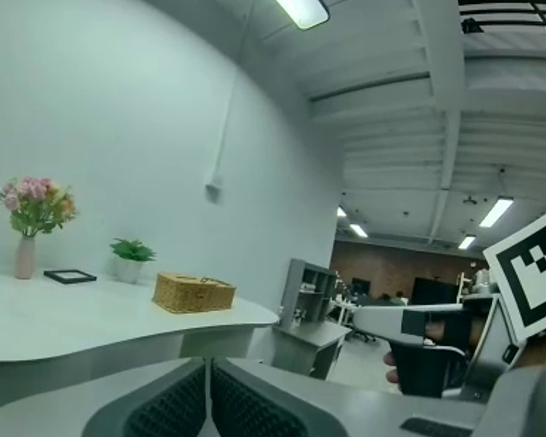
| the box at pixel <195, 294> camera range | 61 cm. |
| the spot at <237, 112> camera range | 139 cm. |
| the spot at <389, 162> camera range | 331 cm. |
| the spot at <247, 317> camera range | 74 cm. |
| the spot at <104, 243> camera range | 71 cm. |
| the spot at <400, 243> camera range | 567 cm. |
